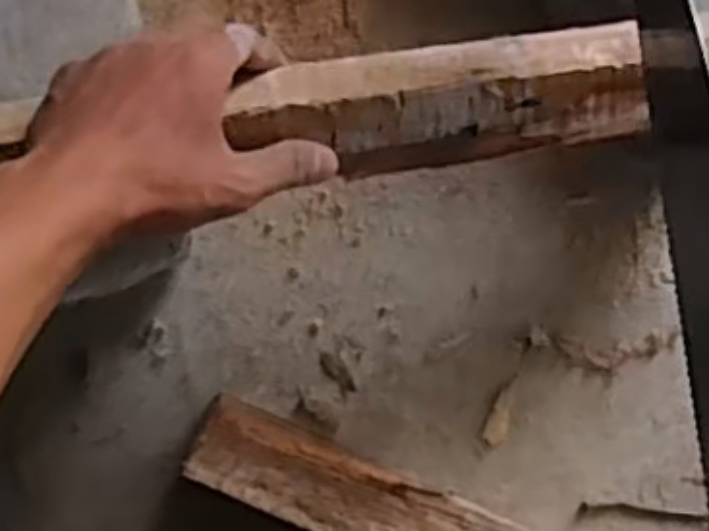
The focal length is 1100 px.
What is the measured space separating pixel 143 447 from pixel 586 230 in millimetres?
277

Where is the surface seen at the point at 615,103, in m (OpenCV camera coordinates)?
(0.121, -0.076, 0.511)

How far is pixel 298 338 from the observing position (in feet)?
2.03

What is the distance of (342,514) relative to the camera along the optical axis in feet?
1.88

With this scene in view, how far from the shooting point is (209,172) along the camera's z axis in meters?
0.44

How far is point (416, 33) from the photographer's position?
2.052 ft

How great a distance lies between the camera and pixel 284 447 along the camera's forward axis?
57.2 centimetres

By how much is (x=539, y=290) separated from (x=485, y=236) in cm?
4.4

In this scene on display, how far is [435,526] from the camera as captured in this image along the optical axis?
22.71 inches

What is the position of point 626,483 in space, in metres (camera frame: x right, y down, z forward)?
(0.156, 0.124, 0.635)

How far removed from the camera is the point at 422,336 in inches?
24.47

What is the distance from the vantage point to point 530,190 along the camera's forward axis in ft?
2.08

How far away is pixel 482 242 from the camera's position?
24.70 inches

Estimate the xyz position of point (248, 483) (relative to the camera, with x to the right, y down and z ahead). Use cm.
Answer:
(-5.4, 11.1, 56.7)

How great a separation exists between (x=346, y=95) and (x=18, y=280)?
0.617 ft
